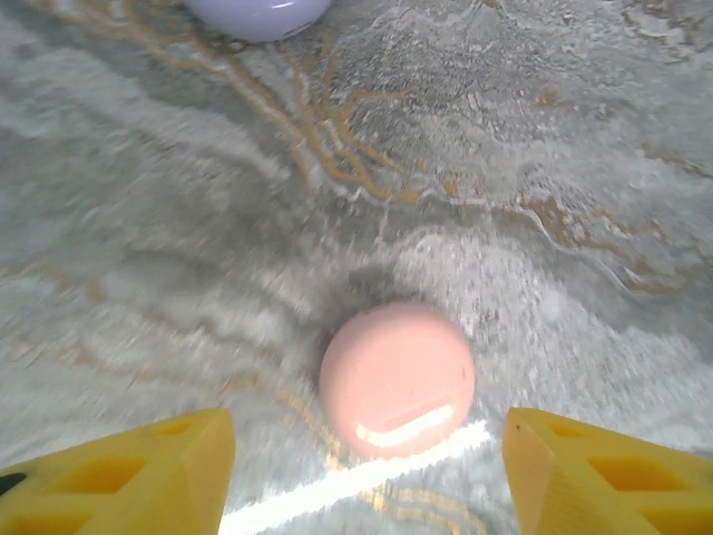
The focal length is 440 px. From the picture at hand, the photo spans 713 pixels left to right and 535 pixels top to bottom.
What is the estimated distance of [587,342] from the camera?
0.556 ft

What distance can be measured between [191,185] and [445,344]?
3.49 inches

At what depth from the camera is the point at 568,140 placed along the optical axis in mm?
158

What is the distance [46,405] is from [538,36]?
0.19 meters

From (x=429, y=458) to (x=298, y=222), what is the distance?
0.10 m

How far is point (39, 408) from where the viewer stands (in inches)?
4.82

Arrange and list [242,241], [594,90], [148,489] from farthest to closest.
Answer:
[594,90] > [242,241] > [148,489]

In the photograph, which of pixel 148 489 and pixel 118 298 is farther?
pixel 118 298

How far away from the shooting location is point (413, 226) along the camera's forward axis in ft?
0.48

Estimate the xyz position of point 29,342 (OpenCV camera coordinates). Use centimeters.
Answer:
(-9.2, 2.1, 12.0)

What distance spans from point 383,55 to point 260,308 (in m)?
0.09

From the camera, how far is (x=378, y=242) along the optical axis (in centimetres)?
14.3

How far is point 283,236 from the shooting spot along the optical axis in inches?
5.32

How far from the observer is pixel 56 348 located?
0.12 metres

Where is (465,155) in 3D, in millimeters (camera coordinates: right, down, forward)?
(35, -38, 148)

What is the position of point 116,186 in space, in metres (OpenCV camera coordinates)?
(-0.069, -0.023, 0.122)

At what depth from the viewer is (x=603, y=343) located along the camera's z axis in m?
0.17

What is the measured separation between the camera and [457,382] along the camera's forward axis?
132mm

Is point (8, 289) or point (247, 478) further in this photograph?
point (247, 478)

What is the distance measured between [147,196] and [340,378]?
7.6 centimetres

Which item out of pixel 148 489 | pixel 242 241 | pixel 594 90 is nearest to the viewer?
pixel 148 489

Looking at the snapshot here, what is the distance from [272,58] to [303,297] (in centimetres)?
7.2
